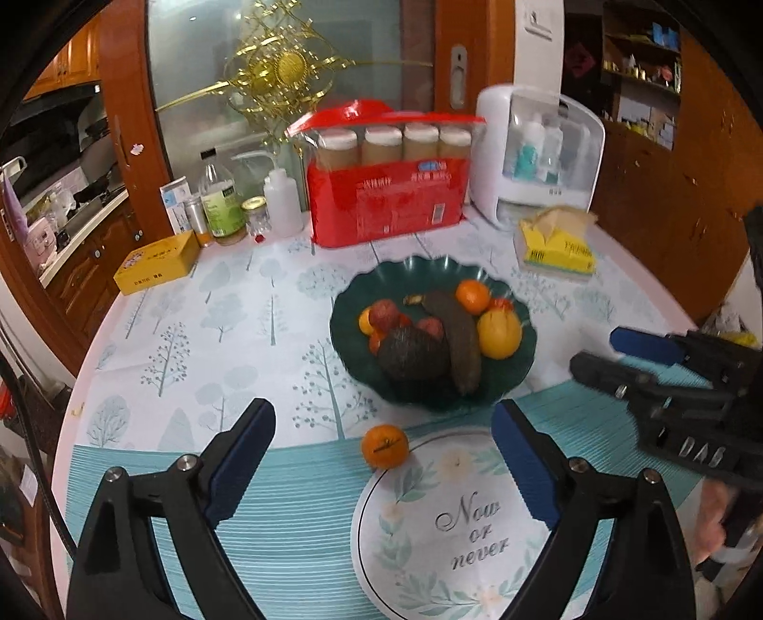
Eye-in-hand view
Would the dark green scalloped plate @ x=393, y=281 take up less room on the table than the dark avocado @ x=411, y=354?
no
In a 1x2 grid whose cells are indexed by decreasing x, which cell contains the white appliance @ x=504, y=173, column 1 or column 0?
column 0
